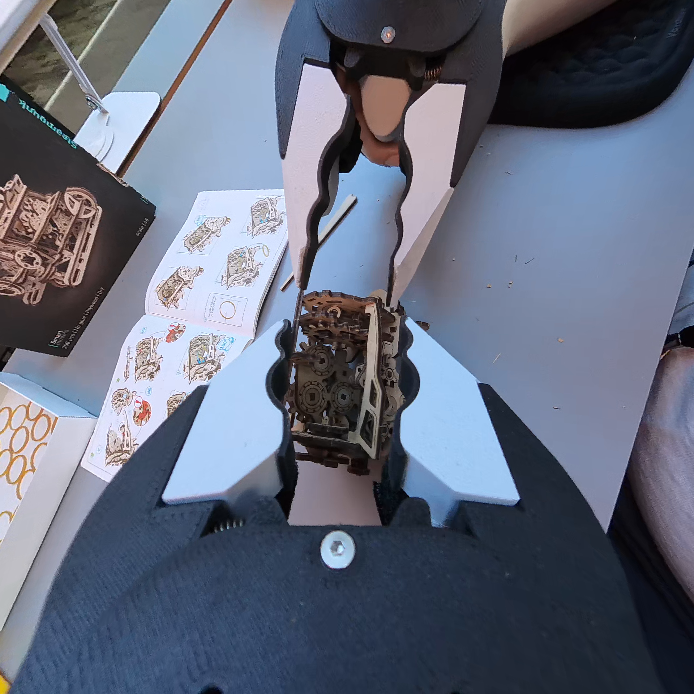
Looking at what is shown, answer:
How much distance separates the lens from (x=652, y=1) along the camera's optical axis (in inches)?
7.74

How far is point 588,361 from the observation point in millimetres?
168

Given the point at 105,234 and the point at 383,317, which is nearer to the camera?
the point at 383,317

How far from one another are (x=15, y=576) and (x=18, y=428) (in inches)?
5.77

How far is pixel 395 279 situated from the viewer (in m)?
0.153

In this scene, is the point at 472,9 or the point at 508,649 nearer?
the point at 508,649

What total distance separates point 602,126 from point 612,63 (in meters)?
0.036

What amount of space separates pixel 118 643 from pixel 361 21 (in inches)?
7.96

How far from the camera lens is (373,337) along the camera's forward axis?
0.140m

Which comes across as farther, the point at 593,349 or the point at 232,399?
the point at 593,349

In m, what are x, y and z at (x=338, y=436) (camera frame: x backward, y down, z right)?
(-0.135, 0.041, -0.004)

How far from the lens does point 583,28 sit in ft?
0.682

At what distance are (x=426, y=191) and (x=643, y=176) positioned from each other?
16.3cm

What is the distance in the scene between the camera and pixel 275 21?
382mm

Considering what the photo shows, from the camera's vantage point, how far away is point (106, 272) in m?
0.324

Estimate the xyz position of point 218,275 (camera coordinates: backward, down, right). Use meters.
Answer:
(-0.274, -0.067, -0.120)

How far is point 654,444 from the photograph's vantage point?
19.2 cm

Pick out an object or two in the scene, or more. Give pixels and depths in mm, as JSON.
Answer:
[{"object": "grey worktop", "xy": [525, 263], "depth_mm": 195}, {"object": "wooden model", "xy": [339, 379], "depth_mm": 148}]
